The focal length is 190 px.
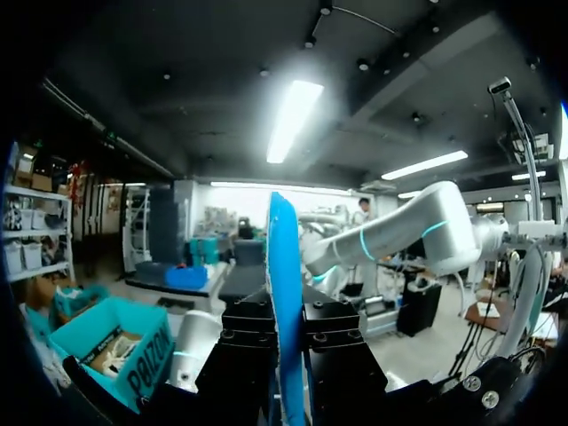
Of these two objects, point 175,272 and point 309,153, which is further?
point 309,153

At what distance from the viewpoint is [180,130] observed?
122.61 inches

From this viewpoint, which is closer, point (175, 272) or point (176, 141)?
point (175, 272)

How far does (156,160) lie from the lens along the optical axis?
130.35 inches

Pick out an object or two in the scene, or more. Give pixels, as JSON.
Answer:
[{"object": "shoebox", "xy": [151, 347]}, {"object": "insole", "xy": [284, 265]}]

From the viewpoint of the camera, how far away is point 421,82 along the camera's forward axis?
1.473m

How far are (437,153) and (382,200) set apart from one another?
8.403ft

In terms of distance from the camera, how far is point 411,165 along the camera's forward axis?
3104mm

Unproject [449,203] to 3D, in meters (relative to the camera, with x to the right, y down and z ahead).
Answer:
(0.305, -0.027, 0.259)

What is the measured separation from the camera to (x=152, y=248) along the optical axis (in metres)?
1.573

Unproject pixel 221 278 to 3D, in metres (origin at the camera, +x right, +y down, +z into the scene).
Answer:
(-0.613, 0.550, 1.571)

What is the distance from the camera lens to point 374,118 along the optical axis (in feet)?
7.684

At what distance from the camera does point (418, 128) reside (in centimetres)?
247.4

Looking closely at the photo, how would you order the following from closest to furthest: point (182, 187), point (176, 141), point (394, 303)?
point (394, 303) < point (176, 141) < point (182, 187)

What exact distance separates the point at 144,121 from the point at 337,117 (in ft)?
11.140

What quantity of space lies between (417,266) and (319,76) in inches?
102.39

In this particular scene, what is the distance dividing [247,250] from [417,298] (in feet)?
6.641

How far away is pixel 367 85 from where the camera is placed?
5.751ft
